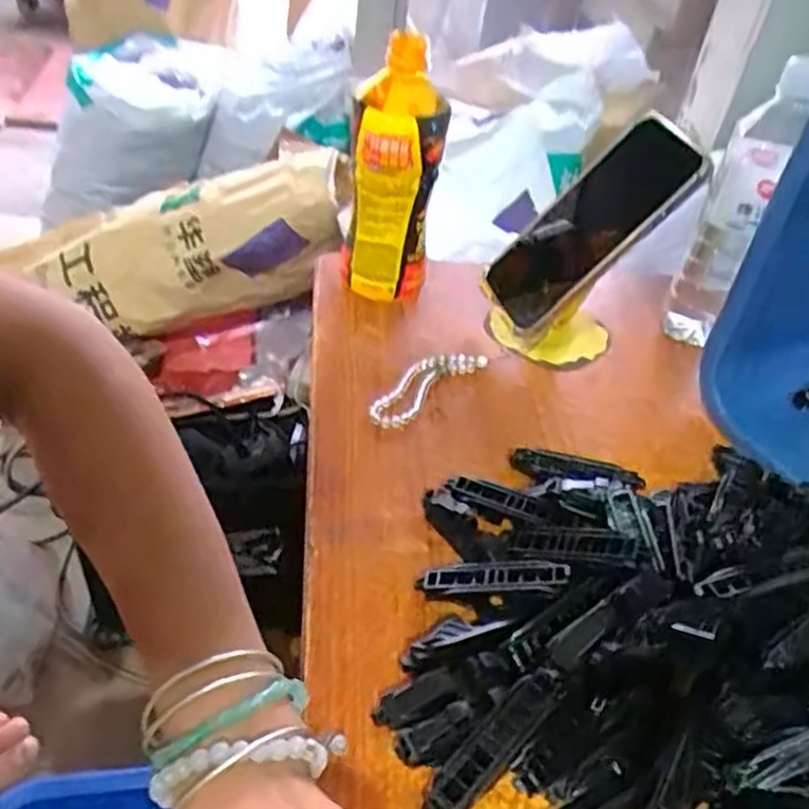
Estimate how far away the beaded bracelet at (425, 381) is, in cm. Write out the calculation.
Endpoints: (374, 425), (471, 354)
Actual size ≈ 8.5 cm
Apparent size = √((471 - 374)² + (425 - 354)²) = 120 px
Focal length ≈ 740 px
Distance from the camera = focal length × actual size / apparent size = 740 × 8.5 / 120 = 52.4 cm
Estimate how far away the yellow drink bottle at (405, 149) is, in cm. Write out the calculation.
Endpoints: (411, 28), (381, 300)
Actual size ≈ 20.8 cm
Apparent size = √((411 - 381)² + (300 - 28)²) = 274 px
Distance from the camera = focal length × actual size / apparent size = 740 × 20.8 / 274 = 56.2 cm
